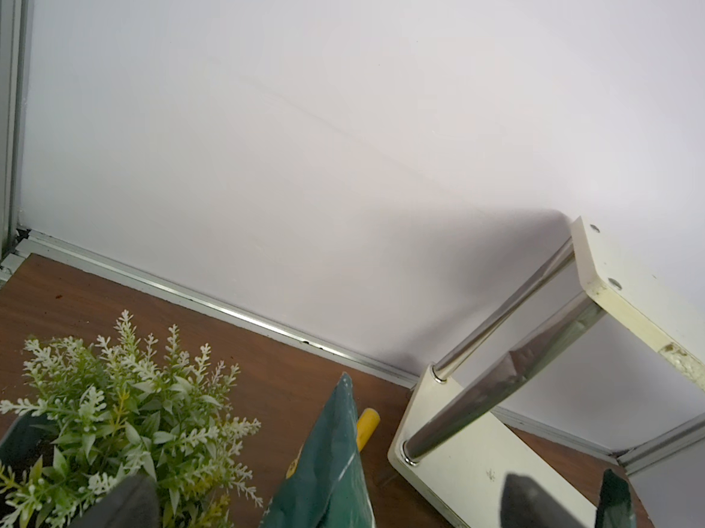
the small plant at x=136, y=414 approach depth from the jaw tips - 10.9 cm
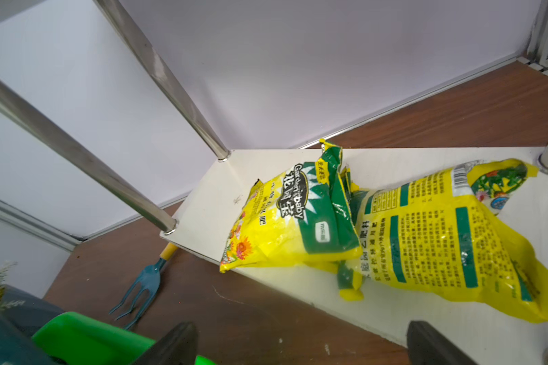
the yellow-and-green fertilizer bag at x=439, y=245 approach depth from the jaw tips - 5.3 cm
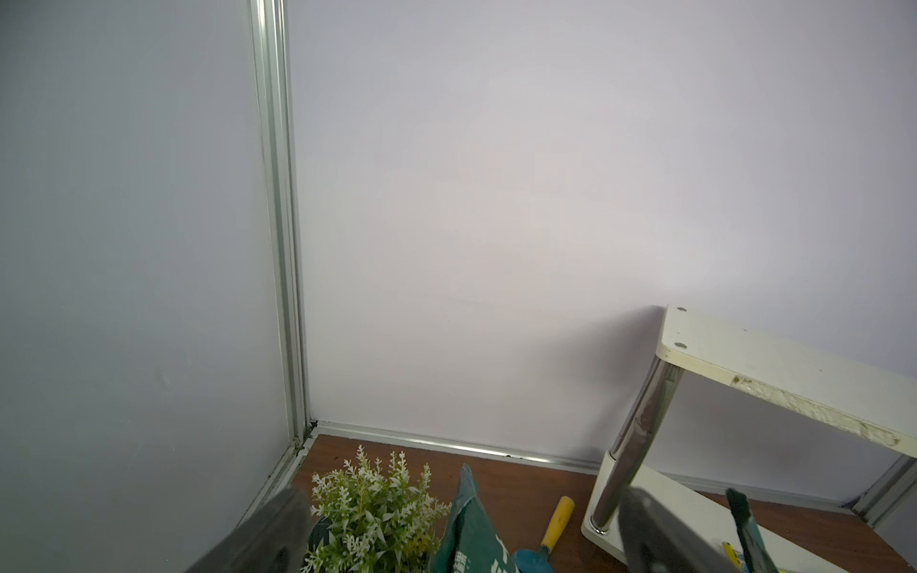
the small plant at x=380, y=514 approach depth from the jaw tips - 12.9 cm
